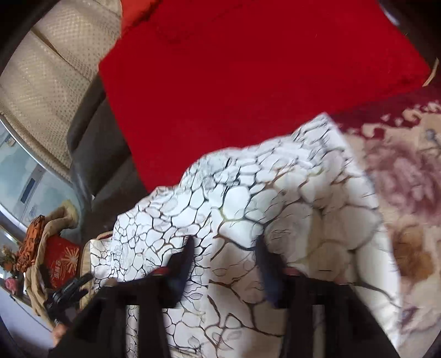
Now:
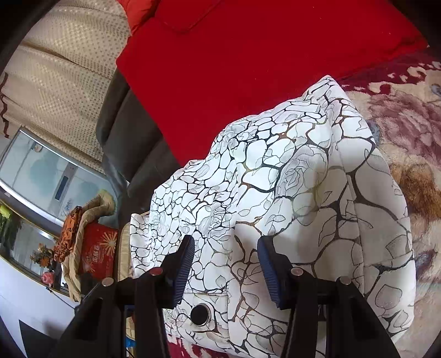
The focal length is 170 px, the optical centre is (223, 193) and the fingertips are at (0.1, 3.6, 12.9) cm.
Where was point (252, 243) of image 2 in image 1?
[230, 308]
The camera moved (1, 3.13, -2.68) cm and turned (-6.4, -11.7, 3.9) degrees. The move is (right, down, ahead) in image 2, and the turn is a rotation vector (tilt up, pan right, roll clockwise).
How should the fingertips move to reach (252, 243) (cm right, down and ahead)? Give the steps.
In image 1: (230, 308)
Lens distortion: too large to triangulate
Depth by eye ≈ 14.3 cm
Right of the camera ≈ 2.5 cm
Down from the camera ≈ 4.4 cm
Offset = (right, down, depth) − fingertips = (2.5, 4.4, 14.3) − (0.1, 3.6, 12.9) = (2.4, 0.8, 1.4) cm
Between the fingers? maybe
